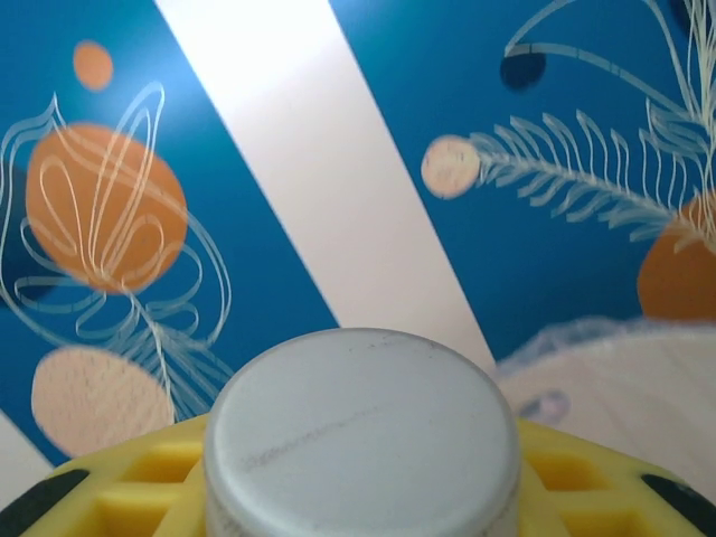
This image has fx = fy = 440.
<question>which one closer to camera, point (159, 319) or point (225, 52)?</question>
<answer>Point (225, 52)</answer>
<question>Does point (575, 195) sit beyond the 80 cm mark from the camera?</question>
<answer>No</answer>
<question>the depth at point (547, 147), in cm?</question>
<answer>~36.7 cm</answer>
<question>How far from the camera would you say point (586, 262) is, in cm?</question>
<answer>~40.0 cm</answer>
